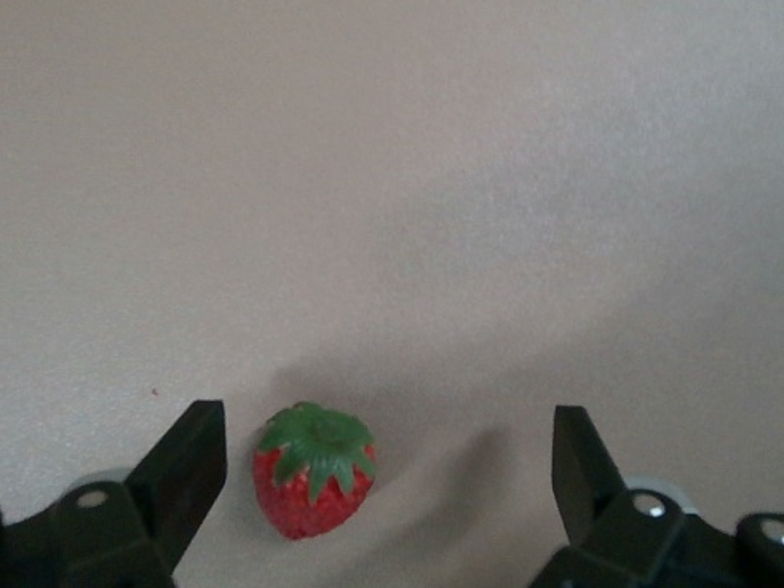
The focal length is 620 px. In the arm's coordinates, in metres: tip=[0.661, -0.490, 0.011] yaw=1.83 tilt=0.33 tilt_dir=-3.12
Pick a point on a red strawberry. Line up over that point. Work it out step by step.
Red strawberry: at (315, 451)
Going straight down, the gripper lands at: (388, 439)
Offset right in the picture ≈ -0.019 m
Offset up in the picture ≈ 0.000 m
Picture right, in the arm's axes = (cos(yaw), sin(yaw)) = (cos(1.83), sin(1.83)) = (-0.256, 0.967)
Picture up, in the arm's axes = (-sin(yaw), cos(yaw)) = (-0.967, -0.256)
Move = offset right * picture right + offset up * picture up = -0.019 * (-0.256, 0.967) + 0.000 * (-0.967, -0.256) = (0.005, -0.018) m
New position = tip + move = (0.661, -0.490) + (0.005, -0.018) = (0.666, -0.508) m
Length of the move = sqrt(0.005^2 + (-0.018)^2) = 0.019 m
Lined up to begin with (within 0.02 m)? 0.019 < 0.02, so yes
